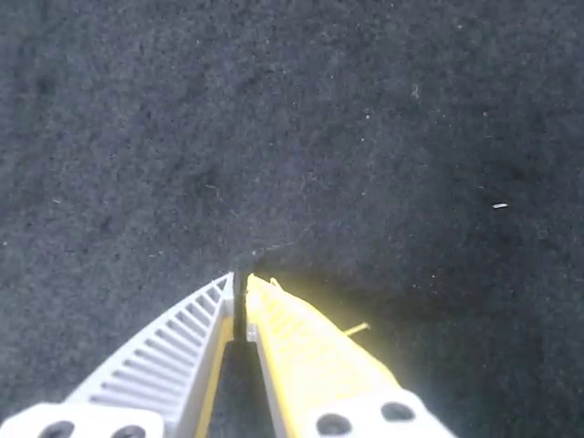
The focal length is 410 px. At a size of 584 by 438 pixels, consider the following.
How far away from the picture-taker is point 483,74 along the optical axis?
0.145 metres

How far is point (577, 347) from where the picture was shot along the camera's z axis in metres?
0.132

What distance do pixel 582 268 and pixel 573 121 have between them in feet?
0.163

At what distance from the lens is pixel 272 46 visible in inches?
6.07

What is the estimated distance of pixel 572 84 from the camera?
141 mm

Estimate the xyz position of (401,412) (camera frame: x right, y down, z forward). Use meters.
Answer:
(0.022, 0.037, 0.076)

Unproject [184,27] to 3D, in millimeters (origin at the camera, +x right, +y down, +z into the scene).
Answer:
(-37, -70, 157)

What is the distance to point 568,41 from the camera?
0.466 ft

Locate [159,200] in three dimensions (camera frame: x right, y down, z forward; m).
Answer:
(-0.044, -0.005, 0.147)

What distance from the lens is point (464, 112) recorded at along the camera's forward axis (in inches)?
5.75

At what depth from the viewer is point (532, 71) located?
14.3 cm

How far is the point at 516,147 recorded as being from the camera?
0.143 m

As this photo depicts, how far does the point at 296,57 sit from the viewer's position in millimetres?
155
